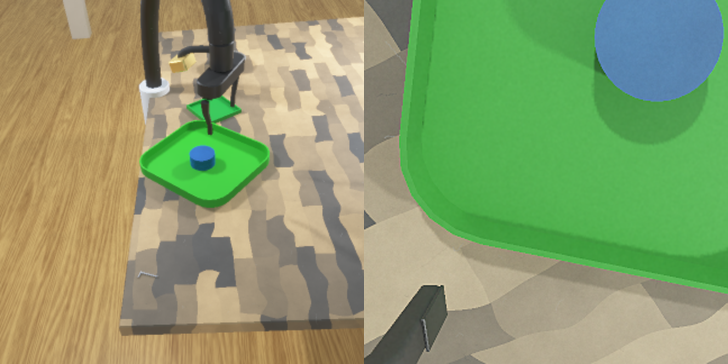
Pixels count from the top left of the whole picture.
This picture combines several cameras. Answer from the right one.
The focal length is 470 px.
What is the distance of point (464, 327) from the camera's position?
1.050 feet

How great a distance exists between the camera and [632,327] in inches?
12.05

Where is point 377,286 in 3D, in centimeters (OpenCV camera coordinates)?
(-10.4, 6.5, 31.6)

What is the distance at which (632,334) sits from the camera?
12.11 inches

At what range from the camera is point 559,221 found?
0.927ft

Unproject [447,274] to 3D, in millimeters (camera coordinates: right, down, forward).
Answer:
(-60, 57, 308)

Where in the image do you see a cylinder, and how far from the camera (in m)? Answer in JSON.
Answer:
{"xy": [659, 34], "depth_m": 0.211}

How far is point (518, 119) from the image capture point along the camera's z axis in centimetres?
26.4

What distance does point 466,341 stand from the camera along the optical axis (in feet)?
1.062

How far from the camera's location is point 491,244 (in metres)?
0.269

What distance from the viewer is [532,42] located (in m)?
0.249
